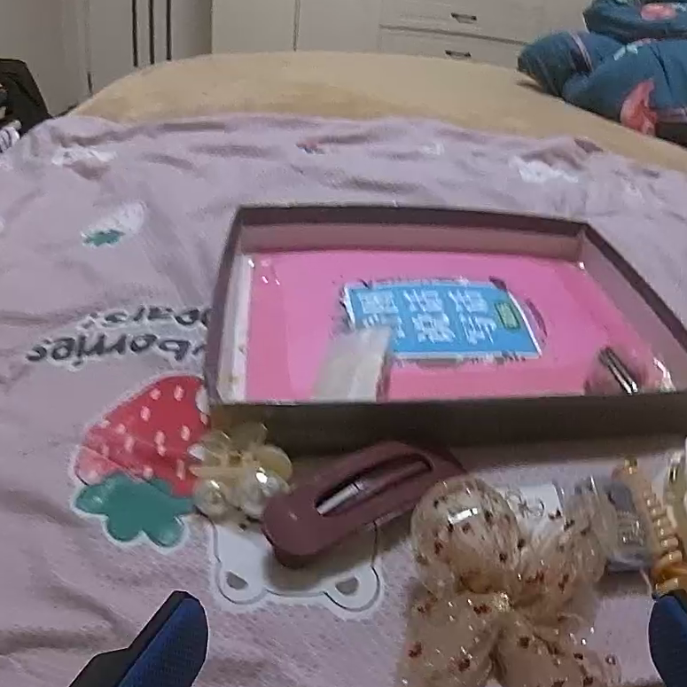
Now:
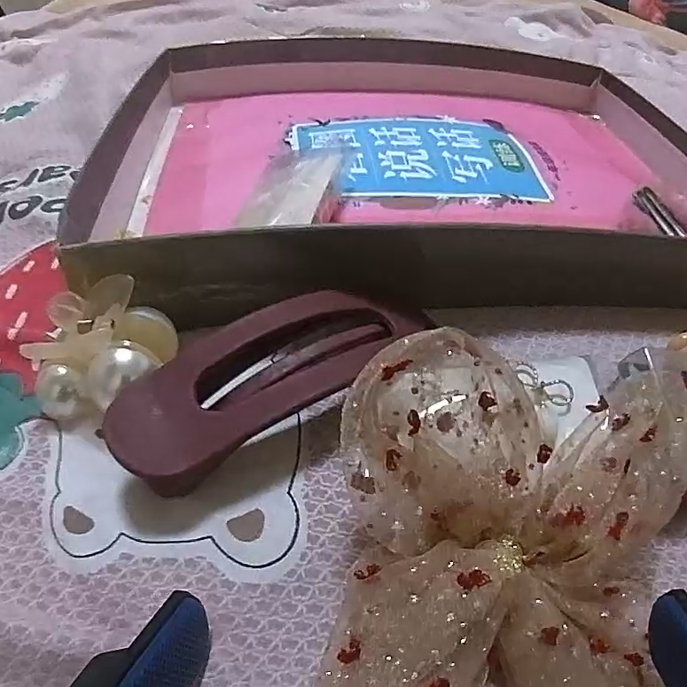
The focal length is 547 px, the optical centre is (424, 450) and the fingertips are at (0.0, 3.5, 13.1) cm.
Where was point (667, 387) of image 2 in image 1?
[598, 502]
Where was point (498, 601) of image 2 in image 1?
[496, 622]
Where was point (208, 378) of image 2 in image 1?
[321, 498]
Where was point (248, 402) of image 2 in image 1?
[348, 514]
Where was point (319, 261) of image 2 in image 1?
[377, 413]
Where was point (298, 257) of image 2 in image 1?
[364, 412]
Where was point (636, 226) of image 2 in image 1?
[599, 380]
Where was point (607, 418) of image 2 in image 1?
[561, 522]
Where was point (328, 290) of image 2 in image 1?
[392, 440]
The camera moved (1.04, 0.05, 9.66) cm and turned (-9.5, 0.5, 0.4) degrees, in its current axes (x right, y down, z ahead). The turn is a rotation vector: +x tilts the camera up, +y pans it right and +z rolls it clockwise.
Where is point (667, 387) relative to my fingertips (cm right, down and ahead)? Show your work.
Same point in image 1: (598, 502)
Lens distortion: too large to triangulate
Estimated depth ≈ 13.0 cm
Right of the camera ≈ 6.2 cm
Down from the camera ≈ -1.6 cm
From the fingertips = (right, down, depth) - fingertips = (6.2, -1.6, 13.0) - (0.0, 3.5, 13.1) = (6.2, -5.1, -0.1) cm
If I closed now, would that point be between the fingertips? no
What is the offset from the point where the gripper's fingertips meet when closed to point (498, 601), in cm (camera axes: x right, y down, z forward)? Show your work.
Same point in image 1: (496, 622)
Lens distortion: too large to triangulate
Estimated depth ≈ 10.5 cm
Right of the camera = (x - centre x) · depth / focal length = (498 - 424) · 10.5 / 547 = 1.4 cm
Down from the camera = (y - centre y) · depth / focal length = (601 - 450) · 10.5 / 547 = 2.9 cm
From the fingertips = (right, down, depth) - fingertips = (1.4, 2.9, 10.5) - (0.0, 3.5, 13.1) = (1.4, -0.6, -2.6) cm
If I closed now, would that point be between the fingertips? maybe
